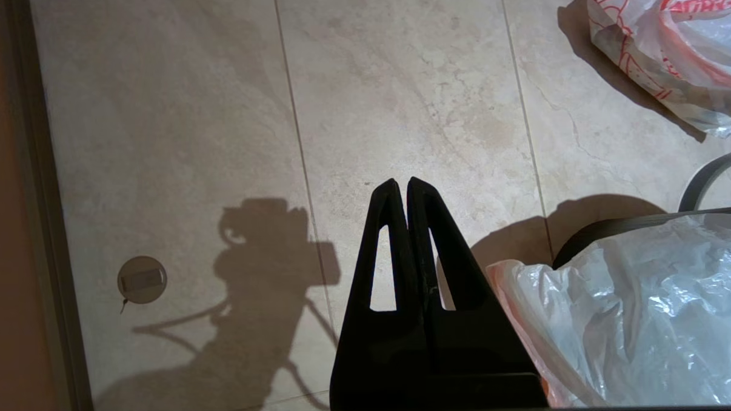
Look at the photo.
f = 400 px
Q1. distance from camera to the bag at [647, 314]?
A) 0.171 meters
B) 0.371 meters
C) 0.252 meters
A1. C

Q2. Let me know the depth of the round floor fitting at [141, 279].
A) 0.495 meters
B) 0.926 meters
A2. A

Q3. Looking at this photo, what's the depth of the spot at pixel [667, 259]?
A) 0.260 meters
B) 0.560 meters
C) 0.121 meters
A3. A

